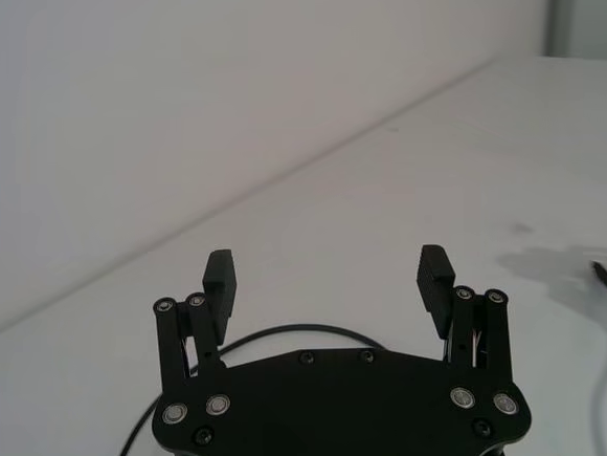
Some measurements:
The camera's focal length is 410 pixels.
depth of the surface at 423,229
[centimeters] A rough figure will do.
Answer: The camera is 41 centimeters from the surface at 423,229.
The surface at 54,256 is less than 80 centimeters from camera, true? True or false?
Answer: true
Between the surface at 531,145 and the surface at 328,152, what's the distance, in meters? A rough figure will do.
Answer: I'd say 0.26 meters.
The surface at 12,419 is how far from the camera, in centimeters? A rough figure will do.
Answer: The camera is 34 centimeters from the surface at 12,419.
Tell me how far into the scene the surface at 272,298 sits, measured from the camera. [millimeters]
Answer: About 380 millimeters from the camera.
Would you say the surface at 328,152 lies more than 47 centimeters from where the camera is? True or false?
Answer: true
